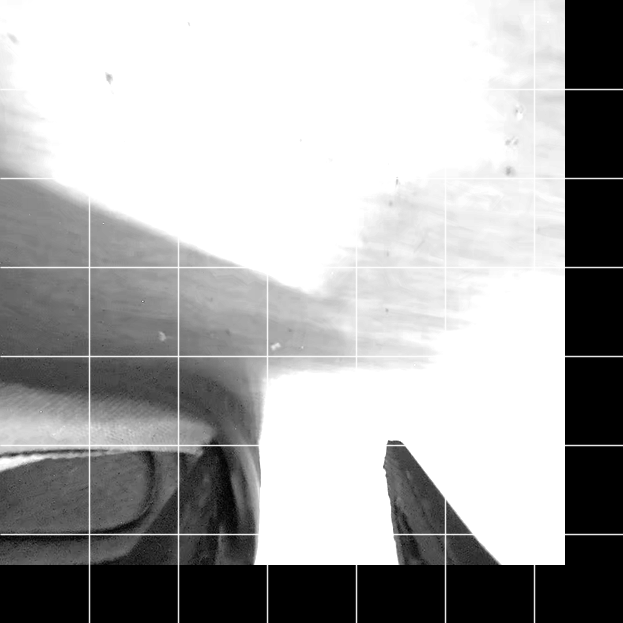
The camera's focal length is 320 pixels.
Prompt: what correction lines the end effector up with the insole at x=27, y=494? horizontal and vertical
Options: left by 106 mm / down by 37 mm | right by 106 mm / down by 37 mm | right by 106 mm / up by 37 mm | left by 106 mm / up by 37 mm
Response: left by 106 mm / down by 37 mm

